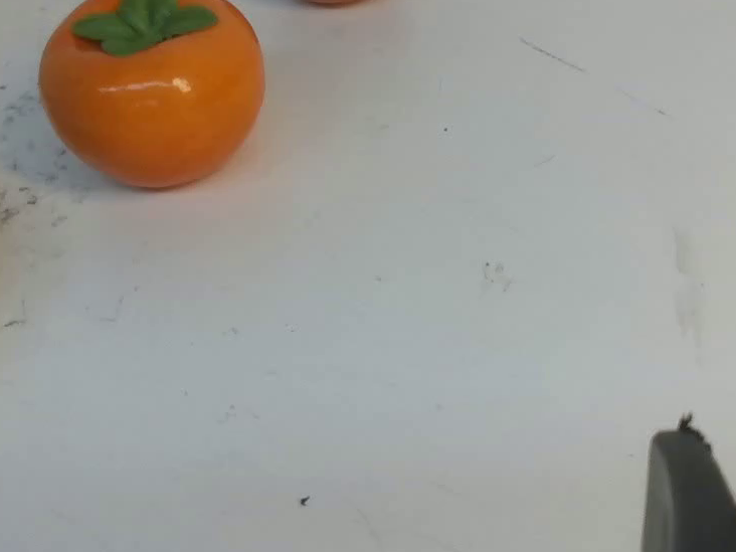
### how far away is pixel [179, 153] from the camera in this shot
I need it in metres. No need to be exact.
About 0.35 metres.

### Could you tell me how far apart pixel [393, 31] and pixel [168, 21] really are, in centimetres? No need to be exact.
About 14 centimetres.

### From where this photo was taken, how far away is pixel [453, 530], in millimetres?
About 244 millimetres.

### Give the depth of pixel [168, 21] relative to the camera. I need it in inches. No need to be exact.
About 14 inches.

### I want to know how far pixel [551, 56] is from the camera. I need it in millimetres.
About 421 millimetres.

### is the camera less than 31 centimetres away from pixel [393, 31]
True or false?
False.

